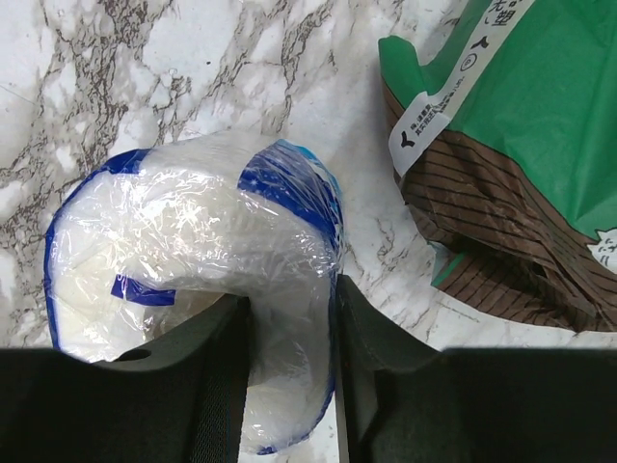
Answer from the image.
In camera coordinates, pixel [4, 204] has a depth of 10 in.
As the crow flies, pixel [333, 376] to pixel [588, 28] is 6 in.
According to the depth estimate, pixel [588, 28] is 5 in from the camera.
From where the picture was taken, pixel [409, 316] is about 10 in away.
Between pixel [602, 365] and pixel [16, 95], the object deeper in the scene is pixel [16, 95].
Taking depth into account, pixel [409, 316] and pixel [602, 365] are 9 in apart.
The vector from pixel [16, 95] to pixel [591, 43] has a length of 11 in.
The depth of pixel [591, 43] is 5 in.
